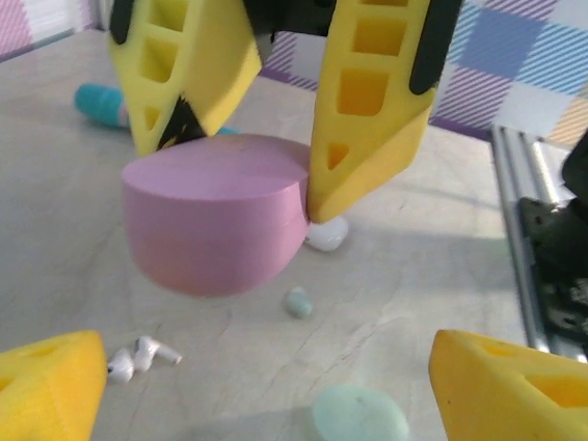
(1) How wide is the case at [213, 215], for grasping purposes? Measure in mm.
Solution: 37 millimetres.
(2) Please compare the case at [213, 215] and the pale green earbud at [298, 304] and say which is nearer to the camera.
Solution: The case.
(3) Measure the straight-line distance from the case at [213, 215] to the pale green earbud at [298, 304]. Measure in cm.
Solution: 26.9 centimetres.
